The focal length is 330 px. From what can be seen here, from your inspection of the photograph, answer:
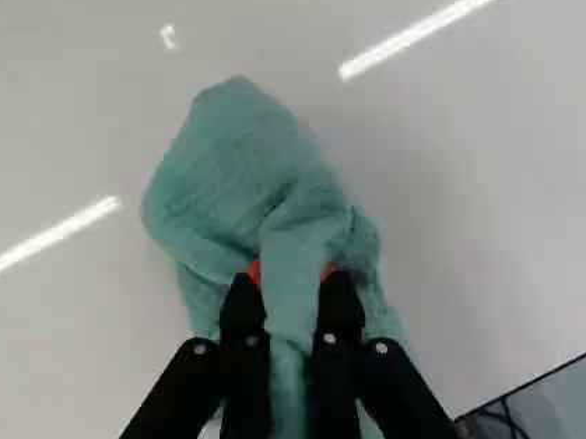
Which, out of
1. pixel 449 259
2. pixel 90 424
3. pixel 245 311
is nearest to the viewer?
pixel 245 311

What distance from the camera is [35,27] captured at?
251 millimetres

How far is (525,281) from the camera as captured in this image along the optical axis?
0.632 ft

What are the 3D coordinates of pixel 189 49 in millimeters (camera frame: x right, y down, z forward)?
(-74, -122, 232)

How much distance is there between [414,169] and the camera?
205 millimetres

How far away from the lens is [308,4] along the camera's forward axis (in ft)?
0.73

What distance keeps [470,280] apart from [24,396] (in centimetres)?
30.6

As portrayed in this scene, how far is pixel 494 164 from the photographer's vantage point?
19.9cm

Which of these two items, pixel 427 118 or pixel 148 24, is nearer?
pixel 427 118

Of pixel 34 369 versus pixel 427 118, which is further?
pixel 34 369

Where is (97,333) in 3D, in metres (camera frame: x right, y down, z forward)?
(-0.133, 0.077, 0.227)

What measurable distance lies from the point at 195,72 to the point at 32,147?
137 mm

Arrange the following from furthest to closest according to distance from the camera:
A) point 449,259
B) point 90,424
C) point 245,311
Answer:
1. point 90,424
2. point 449,259
3. point 245,311

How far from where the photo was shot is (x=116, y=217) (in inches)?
9.11

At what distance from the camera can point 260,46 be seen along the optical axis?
0.737ft

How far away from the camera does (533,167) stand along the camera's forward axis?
19.6 centimetres

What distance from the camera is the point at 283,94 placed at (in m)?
0.22

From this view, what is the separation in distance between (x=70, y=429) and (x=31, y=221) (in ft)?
0.48

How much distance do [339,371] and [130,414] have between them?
0.583 ft

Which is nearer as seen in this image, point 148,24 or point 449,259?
point 449,259

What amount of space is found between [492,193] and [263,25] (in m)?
0.18

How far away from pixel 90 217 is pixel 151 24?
0.484 ft

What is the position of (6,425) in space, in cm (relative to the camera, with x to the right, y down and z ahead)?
(-20.1, 14.5, 23.2)
